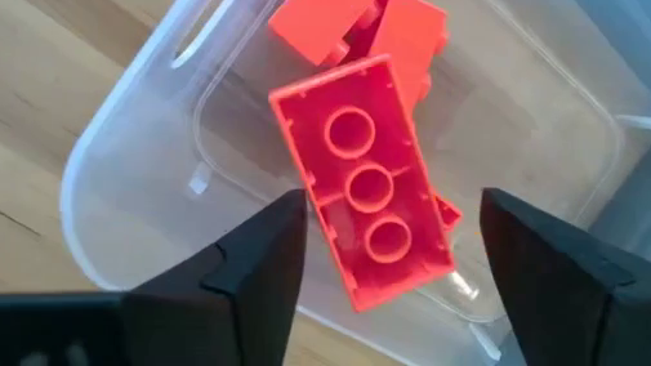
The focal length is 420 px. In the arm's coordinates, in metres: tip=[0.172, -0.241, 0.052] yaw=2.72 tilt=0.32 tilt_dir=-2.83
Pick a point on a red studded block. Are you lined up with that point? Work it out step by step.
Red studded block: at (411, 36)
Going straight down, the gripper lands at: (395, 203)
Error right in the picture: about 0.012 m
Error up in the picture: about 0.046 m
Picture right, in the arm's axes = (cos(yaw), sin(yaw)) = (cos(2.72), sin(2.72)) = (-0.912, 0.409)
Picture up, in the arm's axes = (-sin(yaw), cos(yaw)) = (-0.409, -0.912)
Move = error right * picture right + error up * picture up = 0.012 * (-0.912, 0.409) + 0.046 * (-0.409, -0.912) = (-0.030, -0.037) m
Target = tip + move = (0.172, -0.241) + (-0.030, -0.037) = (0.142, -0.278) m
Distance to move = sqrt((-0.030)^2 + (-0.037)^2) = 0.048 m
Lined up (within 0.02 m)? 0.048 >= 0.02, so no
